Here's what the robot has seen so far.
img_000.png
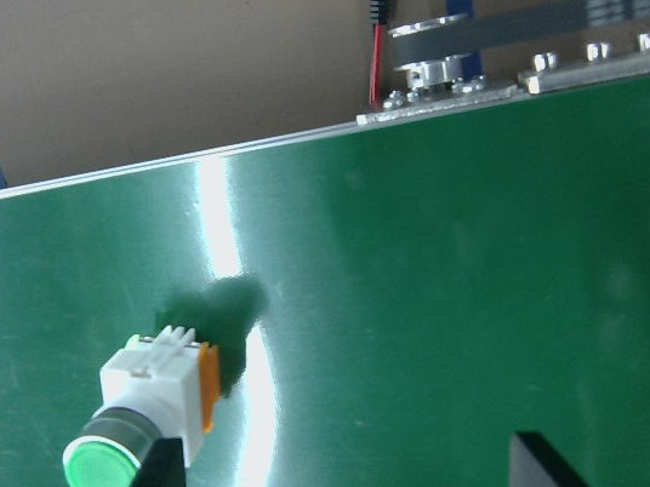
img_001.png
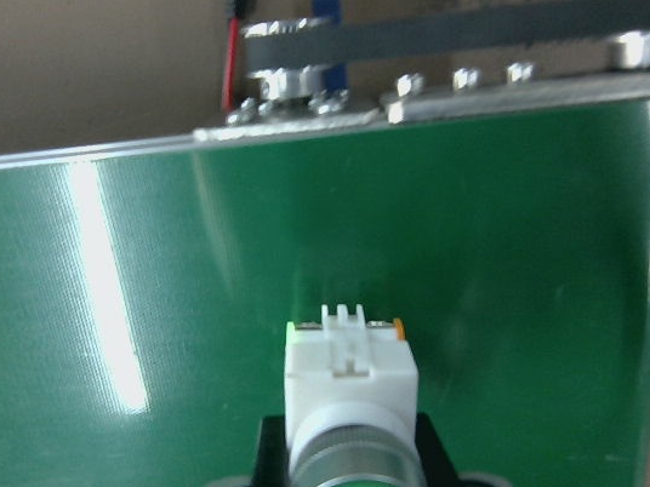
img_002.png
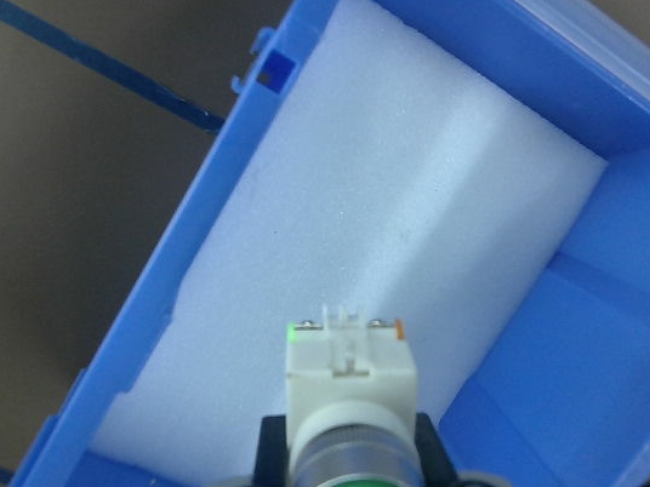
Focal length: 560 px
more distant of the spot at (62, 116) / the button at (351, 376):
The spot at (62, 116)
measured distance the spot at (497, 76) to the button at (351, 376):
22 centimetres
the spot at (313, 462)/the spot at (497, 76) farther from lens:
The spot at (497, 76)
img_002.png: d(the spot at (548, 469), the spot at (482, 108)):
19 centimetres
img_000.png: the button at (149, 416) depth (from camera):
19 centimetres
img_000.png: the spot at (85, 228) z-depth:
21 centimetres
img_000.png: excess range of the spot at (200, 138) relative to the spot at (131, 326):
4 centimetres
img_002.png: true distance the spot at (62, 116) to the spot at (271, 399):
19 centimetres
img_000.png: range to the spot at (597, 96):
16 centimetres
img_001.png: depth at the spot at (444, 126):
15 centimetres
